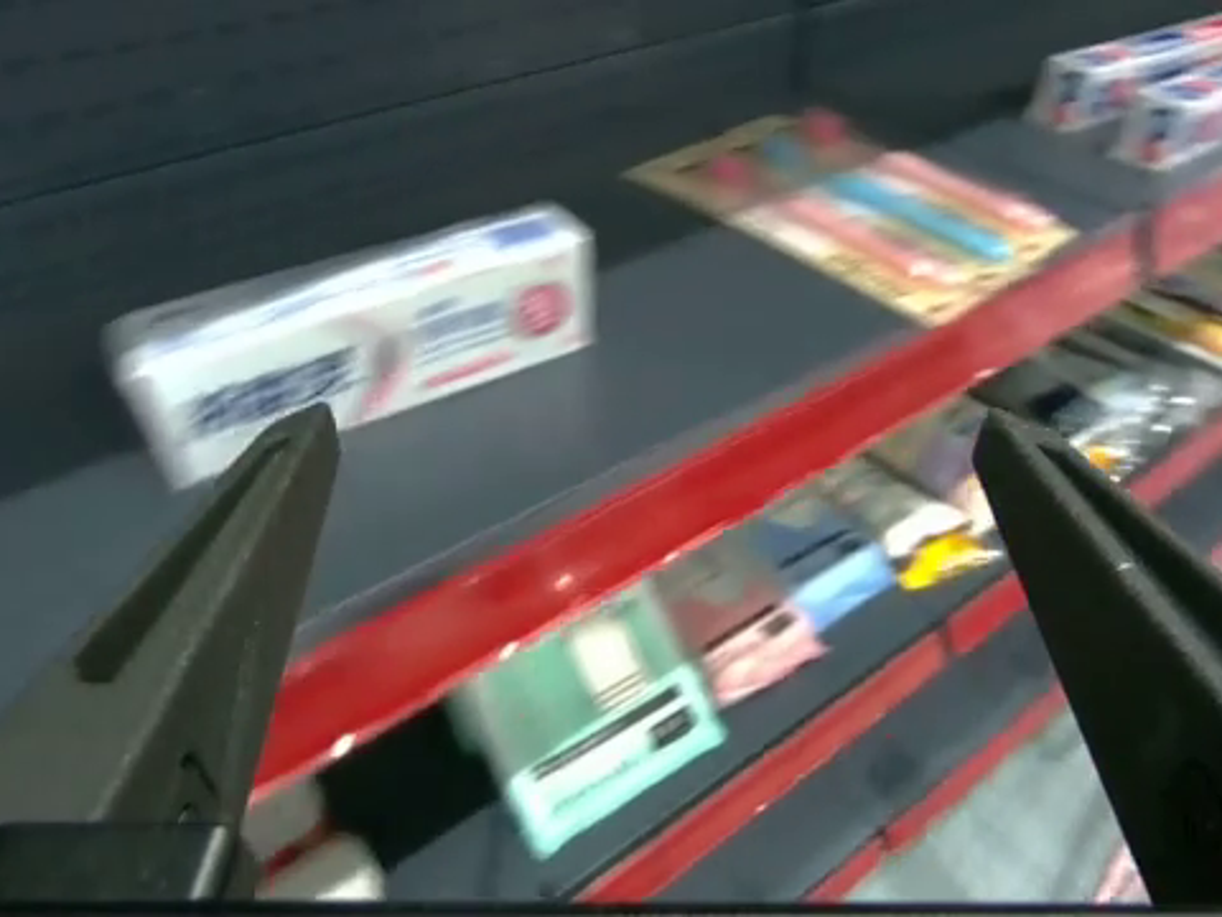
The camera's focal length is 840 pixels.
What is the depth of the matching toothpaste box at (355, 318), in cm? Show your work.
Real size ≈ 7.2 cm
Opposite edges: (334, 257), (389, 416)
Size in pixels = √((389 - 334)² + (416 - 257)²) = 168 px
Distance from the camera = focal length × real size / size in pixels = 840 × 7.2 / 168 = 36.0 cm
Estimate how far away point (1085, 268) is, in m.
0.47
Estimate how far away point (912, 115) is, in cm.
62.6
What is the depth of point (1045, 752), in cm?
122.4
